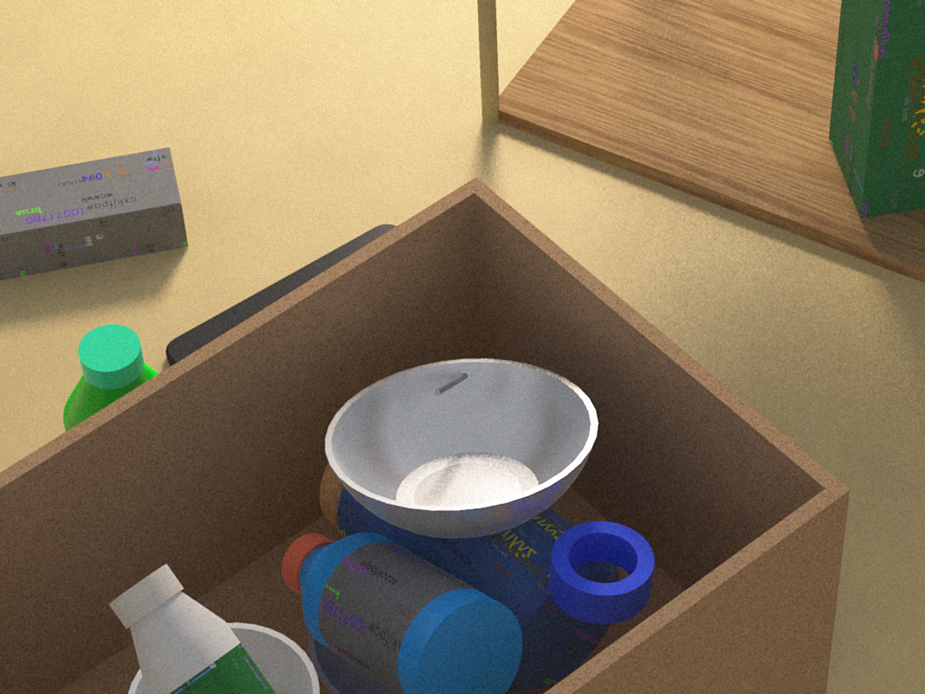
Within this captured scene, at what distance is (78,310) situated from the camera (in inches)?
60.46

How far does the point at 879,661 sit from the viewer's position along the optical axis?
136.3 cm

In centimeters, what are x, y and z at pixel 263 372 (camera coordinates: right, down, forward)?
(-9.6, 1.2, 132.0)

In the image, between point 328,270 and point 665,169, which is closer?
point 328,270

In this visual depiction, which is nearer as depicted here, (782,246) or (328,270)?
(328,270)

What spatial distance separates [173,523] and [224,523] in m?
0.037

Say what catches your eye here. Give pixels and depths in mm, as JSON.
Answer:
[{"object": "bowl", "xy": [462, 446], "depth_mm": 1324}]

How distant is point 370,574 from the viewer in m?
1.256

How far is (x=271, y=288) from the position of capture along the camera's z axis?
1.531m

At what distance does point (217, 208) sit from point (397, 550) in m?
0.373

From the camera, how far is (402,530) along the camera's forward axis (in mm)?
1313

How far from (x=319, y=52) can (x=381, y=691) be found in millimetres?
471

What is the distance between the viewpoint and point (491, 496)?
1.290 meters

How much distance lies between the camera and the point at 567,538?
49.66 inches

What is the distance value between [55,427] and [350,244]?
0.199 metres

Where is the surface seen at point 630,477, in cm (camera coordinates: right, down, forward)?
(8.4, 6.6, 137.5)

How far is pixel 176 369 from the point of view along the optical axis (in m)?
1.280
